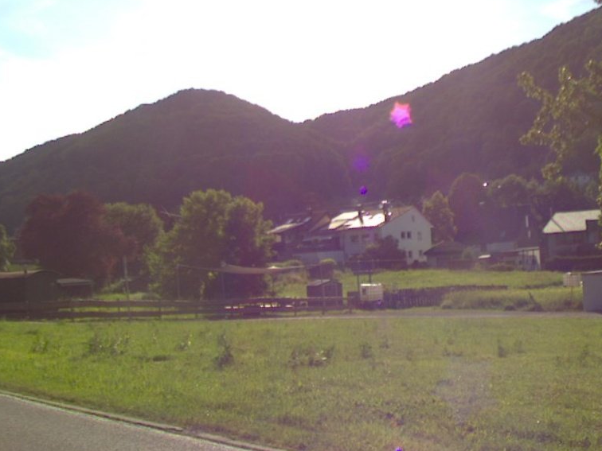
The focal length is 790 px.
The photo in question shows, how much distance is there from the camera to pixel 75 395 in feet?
31.8

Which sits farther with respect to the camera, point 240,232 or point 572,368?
point 240,232

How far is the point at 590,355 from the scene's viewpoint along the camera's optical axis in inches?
715

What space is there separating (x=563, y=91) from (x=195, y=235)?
170ft

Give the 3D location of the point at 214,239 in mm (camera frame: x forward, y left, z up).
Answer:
(61192, 6414, -1127)

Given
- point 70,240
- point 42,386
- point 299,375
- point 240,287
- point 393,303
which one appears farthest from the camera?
point 70,240

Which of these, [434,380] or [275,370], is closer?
[434,380]

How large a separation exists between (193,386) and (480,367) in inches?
260

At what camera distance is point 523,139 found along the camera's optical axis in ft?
37.6

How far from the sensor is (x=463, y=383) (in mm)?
12015

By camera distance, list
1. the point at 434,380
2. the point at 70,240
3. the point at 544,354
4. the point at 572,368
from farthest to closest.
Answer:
the point at 70,240
the point at 544,354
the point at 572,368
the point at 434,380

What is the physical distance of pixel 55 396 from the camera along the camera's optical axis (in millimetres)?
9766

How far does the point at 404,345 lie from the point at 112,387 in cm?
1185

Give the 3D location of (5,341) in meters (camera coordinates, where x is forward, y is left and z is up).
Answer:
(22.95, 8.24, -3.19)

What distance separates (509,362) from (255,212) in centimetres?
5054

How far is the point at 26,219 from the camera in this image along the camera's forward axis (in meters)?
82.5

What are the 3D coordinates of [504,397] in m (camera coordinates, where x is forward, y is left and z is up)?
(10.46, -2.76, -2.26)

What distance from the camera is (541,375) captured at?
13535mm

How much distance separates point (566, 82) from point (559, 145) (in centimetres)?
92

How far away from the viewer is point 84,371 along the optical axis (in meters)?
13.2

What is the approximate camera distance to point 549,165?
1144 cm

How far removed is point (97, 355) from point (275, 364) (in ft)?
12.5

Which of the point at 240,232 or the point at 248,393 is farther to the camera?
the point at 240,232
